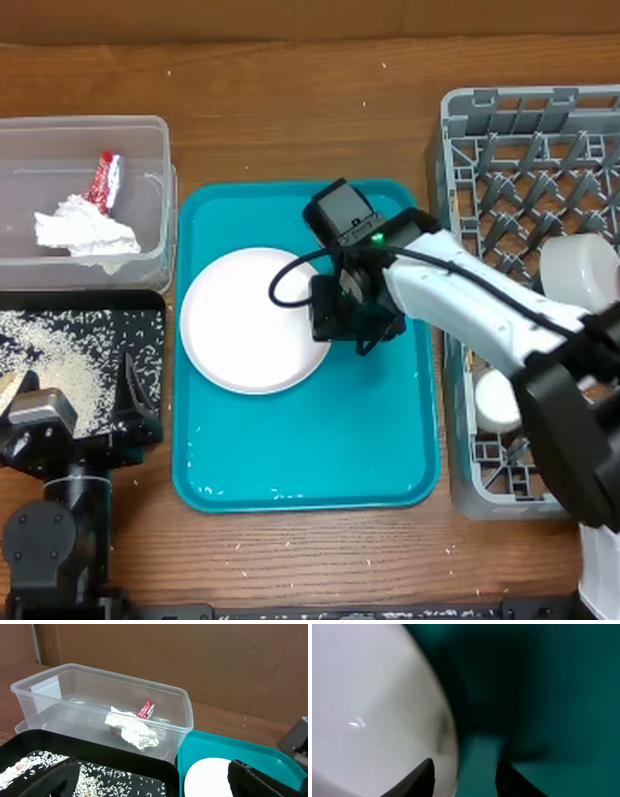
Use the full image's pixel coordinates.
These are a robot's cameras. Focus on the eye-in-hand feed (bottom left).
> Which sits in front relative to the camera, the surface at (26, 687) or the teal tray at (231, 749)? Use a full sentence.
Looking at the surface at (26, 687) and the teal tray at (231, 749), what sits nearer the lens is the surface at (26, 687).
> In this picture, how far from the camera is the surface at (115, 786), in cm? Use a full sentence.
Looking through the camera, the surface at (115, 786) is about 25.1 cm away.
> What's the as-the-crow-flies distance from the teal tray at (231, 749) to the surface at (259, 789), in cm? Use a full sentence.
As the crow flies, the teal tray at (231, 749) to the surface at (259, 789) is 37.0 cm.
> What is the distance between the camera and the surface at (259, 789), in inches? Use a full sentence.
From the viewpoint of this photo, the surface at (259, 789) is 2.7 in away.
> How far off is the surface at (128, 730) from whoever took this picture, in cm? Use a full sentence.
In camera coordinates, the surface at (128, 730) has a depth of 28.3 cm.
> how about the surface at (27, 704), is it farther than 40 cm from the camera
No
